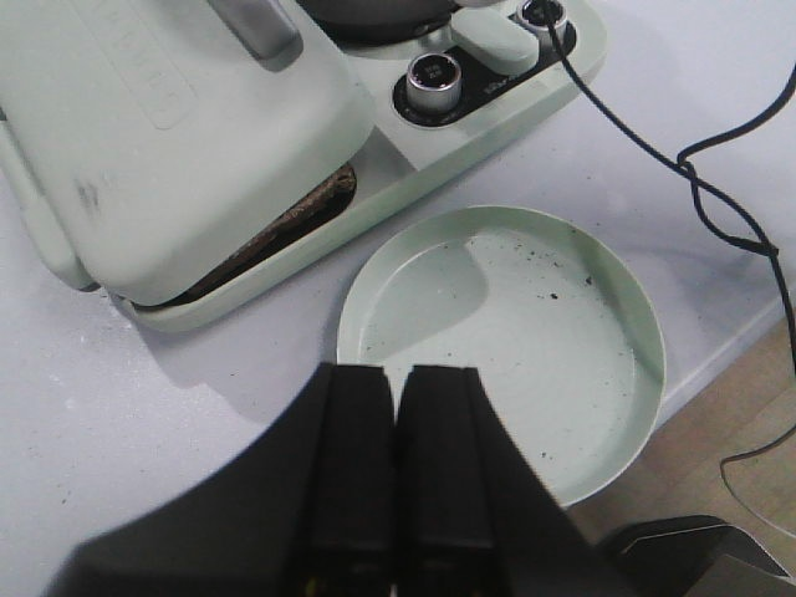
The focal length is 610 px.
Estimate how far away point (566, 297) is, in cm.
37.9
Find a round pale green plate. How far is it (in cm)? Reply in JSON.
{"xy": [628, 373], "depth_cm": 35.5}
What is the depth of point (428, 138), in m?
0.372
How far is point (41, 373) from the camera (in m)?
0.377
